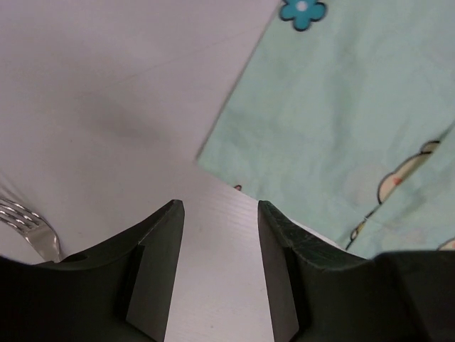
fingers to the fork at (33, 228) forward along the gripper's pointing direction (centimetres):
1.9
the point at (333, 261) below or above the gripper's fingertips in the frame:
below
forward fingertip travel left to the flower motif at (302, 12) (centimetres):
9.0
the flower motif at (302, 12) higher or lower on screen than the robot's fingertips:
higher
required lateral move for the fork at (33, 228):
left
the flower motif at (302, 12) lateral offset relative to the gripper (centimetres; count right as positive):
+4.8
